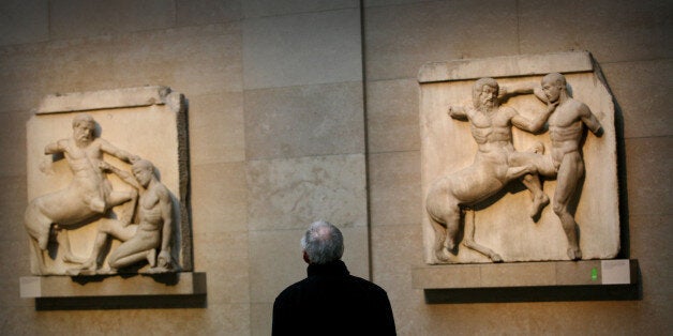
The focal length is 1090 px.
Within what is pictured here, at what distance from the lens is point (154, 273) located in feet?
30.6

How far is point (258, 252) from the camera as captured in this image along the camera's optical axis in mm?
9445

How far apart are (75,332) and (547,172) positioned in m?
4.52

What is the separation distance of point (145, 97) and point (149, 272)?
5.07ft

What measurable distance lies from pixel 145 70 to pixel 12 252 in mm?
2132

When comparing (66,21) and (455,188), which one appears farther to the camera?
(66,21)

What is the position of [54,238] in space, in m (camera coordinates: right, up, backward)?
(-2.53, -0.63, -9.74)

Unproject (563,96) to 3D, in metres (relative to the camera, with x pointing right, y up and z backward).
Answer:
(1.77, 0.56, -8.49)

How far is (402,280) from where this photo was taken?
9148 millimetres

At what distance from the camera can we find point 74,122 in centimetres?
962

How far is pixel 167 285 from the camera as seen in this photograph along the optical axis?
9414 millimetres

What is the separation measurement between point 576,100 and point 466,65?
3.03ft

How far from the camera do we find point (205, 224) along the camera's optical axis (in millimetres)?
9656

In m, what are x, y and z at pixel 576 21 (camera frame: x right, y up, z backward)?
(1.96, 1.20, -8.91)

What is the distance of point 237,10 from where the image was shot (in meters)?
9.73

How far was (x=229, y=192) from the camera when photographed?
9609 millimetres

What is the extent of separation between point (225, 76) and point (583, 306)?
3.68 metres

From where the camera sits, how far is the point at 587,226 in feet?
27.9

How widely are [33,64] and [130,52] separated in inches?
39.8
